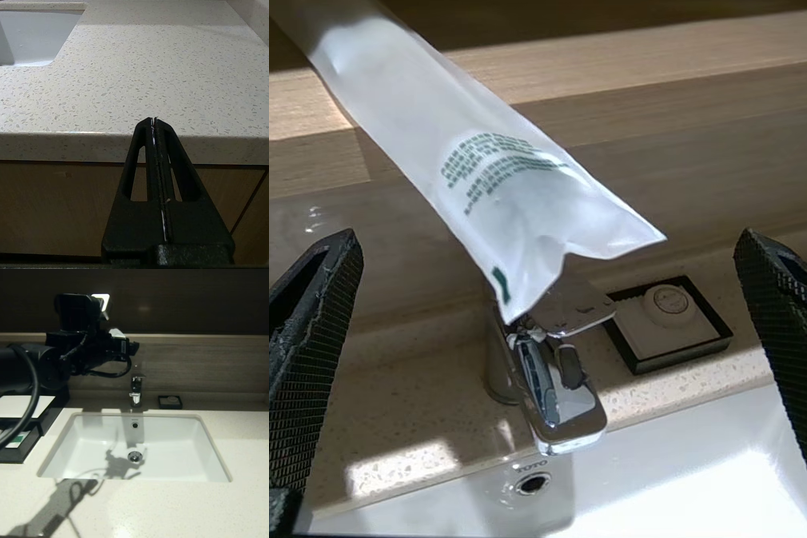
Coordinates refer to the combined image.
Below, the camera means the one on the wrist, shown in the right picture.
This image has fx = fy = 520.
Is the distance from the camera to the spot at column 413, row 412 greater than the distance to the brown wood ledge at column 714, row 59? Yes.
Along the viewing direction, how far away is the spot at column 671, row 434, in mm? 464mm.
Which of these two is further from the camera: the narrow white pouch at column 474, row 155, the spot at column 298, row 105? The spot at column 298, row 105.
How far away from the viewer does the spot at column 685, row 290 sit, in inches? 20.1in.
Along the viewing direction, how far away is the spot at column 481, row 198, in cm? 11.5cm.
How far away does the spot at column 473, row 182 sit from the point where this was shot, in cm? 11.7cm.
